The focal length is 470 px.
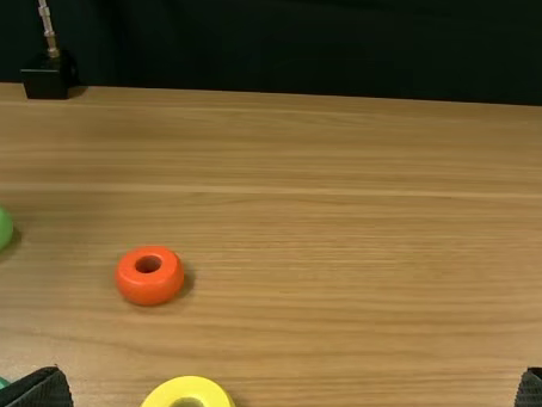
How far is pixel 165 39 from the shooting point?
2.294 feet

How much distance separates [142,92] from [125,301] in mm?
360

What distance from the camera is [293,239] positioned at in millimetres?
362

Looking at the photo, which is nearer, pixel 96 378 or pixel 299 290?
pixel 96 378

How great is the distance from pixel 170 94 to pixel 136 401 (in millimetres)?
425

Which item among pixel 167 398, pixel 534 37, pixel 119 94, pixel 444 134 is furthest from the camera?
pixel 534 37

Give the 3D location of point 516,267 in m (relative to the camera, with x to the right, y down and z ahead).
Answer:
(0.188, 0.049, 0.344)

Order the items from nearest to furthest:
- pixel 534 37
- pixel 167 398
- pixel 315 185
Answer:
pixel 167 398 < pixel 315 185 < pixel 534 37

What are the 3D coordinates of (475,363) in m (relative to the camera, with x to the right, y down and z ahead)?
(0.124, 0.097, 0.270)

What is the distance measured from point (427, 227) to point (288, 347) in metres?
0.176

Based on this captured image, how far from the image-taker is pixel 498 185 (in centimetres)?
44.6

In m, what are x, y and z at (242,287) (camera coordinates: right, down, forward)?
(-0.019, 0.057, 0.316)

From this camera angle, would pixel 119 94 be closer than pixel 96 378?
No

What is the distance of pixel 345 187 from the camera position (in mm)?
428

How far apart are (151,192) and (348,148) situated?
0.210 metres

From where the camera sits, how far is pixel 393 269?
337 millimetres

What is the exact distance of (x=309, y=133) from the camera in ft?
1.704

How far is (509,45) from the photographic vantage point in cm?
67.1

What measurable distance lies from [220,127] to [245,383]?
0.328 m

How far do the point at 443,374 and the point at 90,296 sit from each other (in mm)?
226

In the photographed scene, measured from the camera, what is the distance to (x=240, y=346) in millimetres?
274

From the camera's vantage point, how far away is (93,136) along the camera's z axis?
1.598 feet

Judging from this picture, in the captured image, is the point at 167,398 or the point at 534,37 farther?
the point at 534,37
